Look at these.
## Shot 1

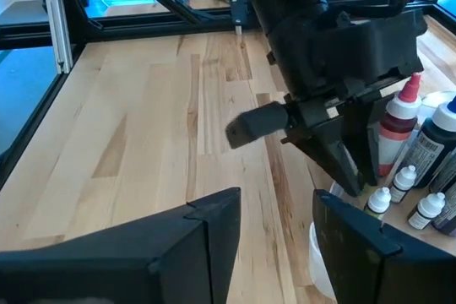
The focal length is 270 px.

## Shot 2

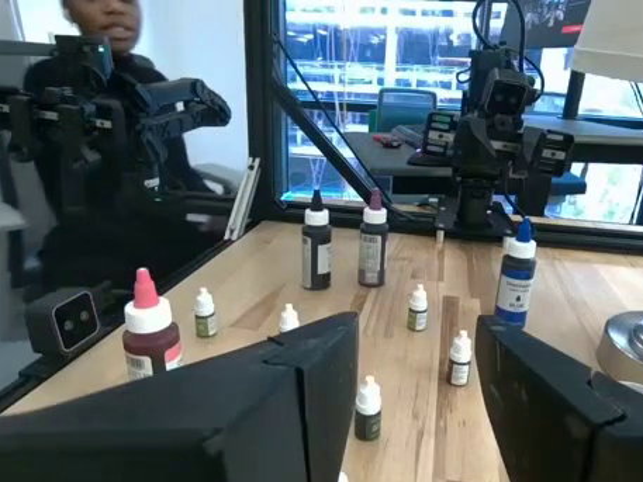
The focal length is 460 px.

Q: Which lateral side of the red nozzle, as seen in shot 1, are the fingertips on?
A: left
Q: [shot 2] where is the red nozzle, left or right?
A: left
